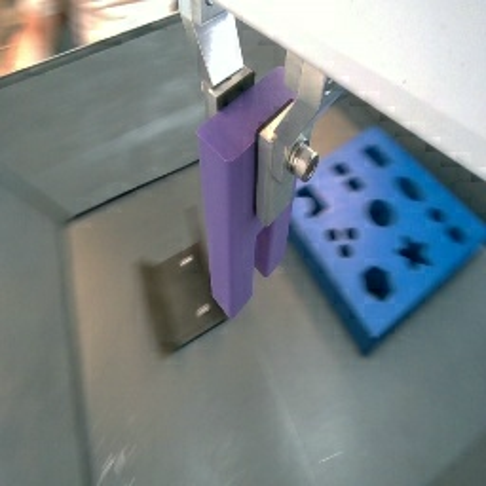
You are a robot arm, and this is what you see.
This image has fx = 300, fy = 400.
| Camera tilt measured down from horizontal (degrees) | 53 |
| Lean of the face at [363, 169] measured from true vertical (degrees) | 90 |
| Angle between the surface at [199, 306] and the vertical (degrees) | 84 |
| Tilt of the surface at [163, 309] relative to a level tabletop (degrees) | 51 |
